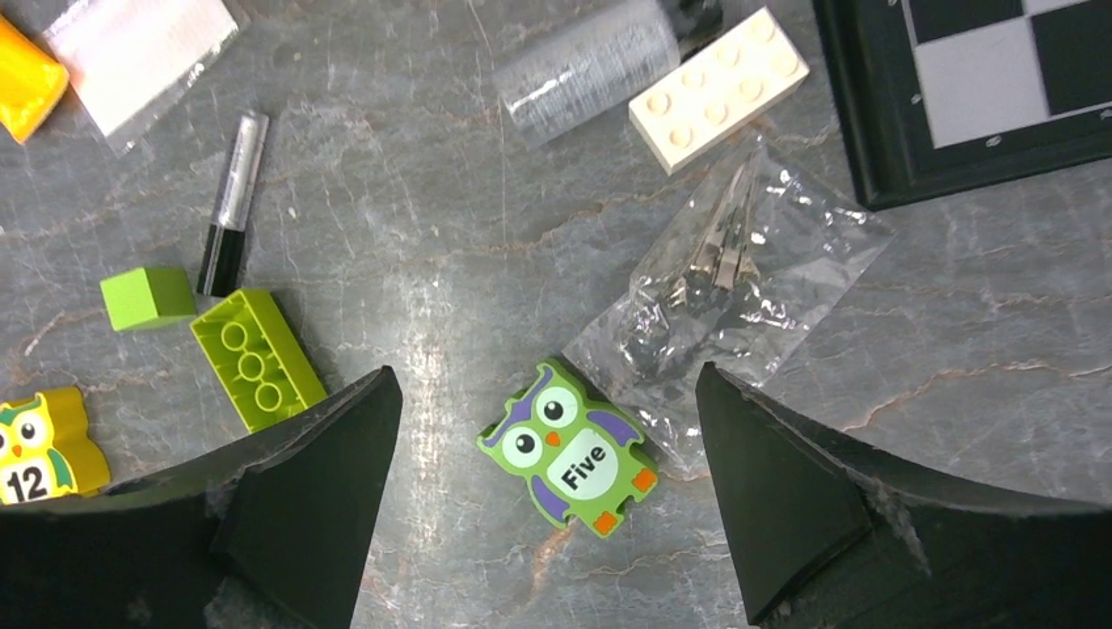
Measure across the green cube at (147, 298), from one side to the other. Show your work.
True size ≈ 2.8 cm
Edges: (140, 267), (155, 327)
Apparent size = √((155 - 140)² + (327 - 267)²) = 62 px
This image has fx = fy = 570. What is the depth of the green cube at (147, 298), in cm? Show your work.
Distance from the camera = focal length · true size / apparent size = 570 · 2.8 / 62 = 25.7 cm
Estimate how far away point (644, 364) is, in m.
0.24
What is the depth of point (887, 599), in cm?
6.6
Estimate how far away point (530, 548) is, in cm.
26.0
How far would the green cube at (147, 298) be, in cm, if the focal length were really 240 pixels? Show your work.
Distance from the camera = focal length · true size / apparent size = 240 · 2.8 / 62 = 10.8 cm
